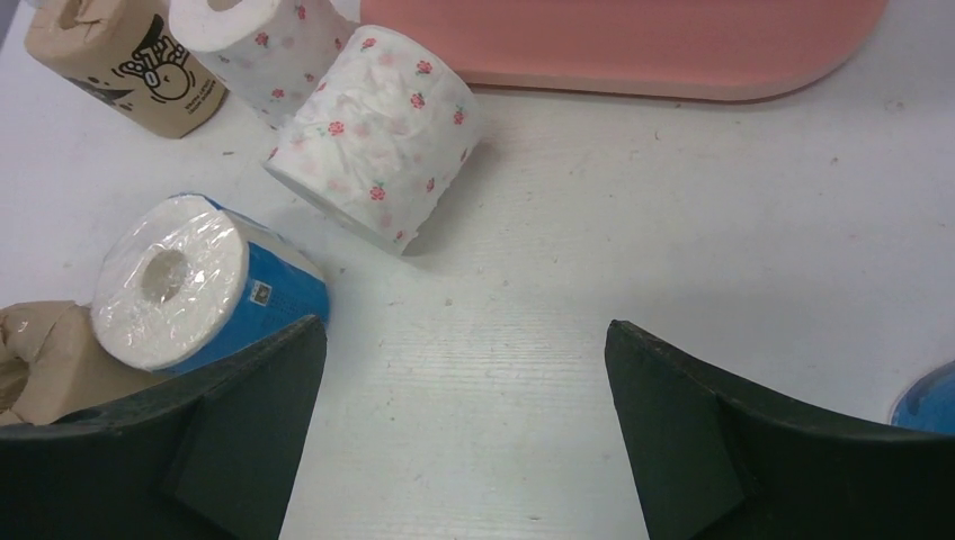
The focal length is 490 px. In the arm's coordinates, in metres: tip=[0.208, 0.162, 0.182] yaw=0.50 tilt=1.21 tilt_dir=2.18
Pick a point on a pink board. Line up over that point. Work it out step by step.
Pink board: at (697, 50)
Going straight down, the gripper lands at: (544, 384)
Gap right in the picture ≈ 0.119 m
Gap up in the picture ≈ 0.218 m
Picture right, in the arm's axes = (cos(yaw), sin(yaw)) = (cos(0.50), sin(0.50)) = (0.878, 0.479)
Picture up, in the arm's axes = (-sin(yaw), cos(yaw)) = (-0.479, 0.878)
Move = gap right × picture right + gap up × picture up = 0.119 × (0.878, 0.479) + 0.218 × (-0.479, 0.878) = (0.000, 0.248) m
New position = tip + move = (0.208, 0.162) + (0.000, 0.248) = (0.208, 0.410) m
Distance to move = √(0.000² + 0.248²) = 0.248 m
Lined up before moving (within 0.02 m)? 0.248 ≥ 0.02, so no
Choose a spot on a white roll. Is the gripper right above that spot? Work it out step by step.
White roll: at (380, 137)
Going straight down, the gripper lands at: (544, 384)
Gap right in the picture ≈ -0.080 m
Gap up in the picture ≈ 0.138 m
Picture right, in the arm's axes = (cos(yaw), sin(yaw)) = (cos(0.50), sin(0.50)) = (0.878, 0.479)
Picture up, in the arm's axes = (-sin(yaw), cos(yaw)) = (-0.479, 0.878)
Move = gap right × picture right + gap up × picture up = -0.080 × (0.878, 0.479) + 0.138 × (-0.479, 0.878) = (-0.136, 0.083) m
New position = tip + move = (0.208, 0.162) + (-0.136, 0.083) = (0.072, 0.245) m
Distance to move = √((-0.136)² + 0.083²) = 0.159 m
Lined up (within 0.02 m)? 0.159 ≥ 0.02, so no
